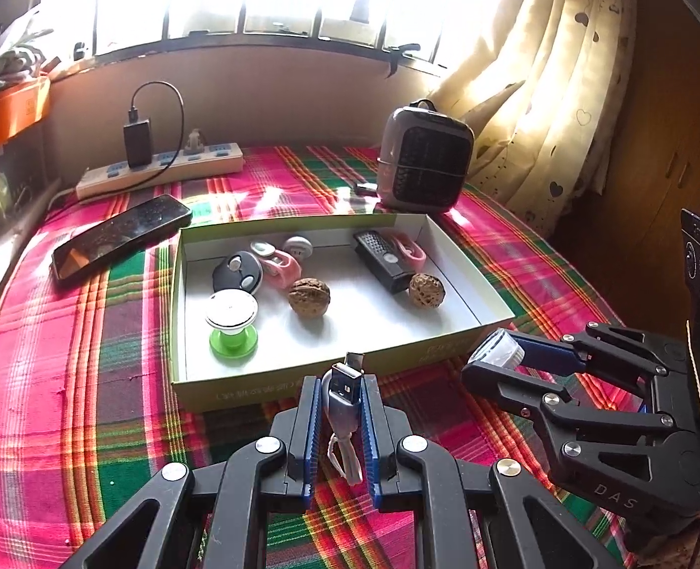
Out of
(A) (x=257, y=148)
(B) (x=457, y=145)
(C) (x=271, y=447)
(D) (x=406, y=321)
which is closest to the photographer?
(C) (x=271, y=447)

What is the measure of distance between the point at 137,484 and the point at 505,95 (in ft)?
2.545

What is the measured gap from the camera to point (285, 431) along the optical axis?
83 mm

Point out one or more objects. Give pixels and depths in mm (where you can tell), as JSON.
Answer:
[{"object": "short USB cable", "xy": [344, 397]}, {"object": "heater", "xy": [426, 160], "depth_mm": 342}, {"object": "phone", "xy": [121, 237], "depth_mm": 240}, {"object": "green-walled box", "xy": [259, 394], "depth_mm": 157}]

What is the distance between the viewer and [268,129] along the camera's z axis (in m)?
0.523

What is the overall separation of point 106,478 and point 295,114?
23.86 inches

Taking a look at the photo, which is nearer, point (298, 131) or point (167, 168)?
point (167, 168)

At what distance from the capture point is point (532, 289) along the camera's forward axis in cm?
32.3

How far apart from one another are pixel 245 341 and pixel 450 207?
1.042 feet

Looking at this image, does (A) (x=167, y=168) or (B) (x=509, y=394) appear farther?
(A) (x=167, y=168)

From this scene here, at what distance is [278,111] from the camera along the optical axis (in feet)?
1.666

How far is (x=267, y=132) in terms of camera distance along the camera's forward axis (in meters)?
0.526

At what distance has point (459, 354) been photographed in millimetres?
225

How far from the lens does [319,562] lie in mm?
106

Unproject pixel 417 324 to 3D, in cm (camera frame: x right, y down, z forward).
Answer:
(5.4, 3.2, 24.0)

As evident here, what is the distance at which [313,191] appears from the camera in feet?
1.289

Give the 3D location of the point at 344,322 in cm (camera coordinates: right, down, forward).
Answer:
(-0.4, 2.8, 22.9)

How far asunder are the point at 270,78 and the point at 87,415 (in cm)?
56.9
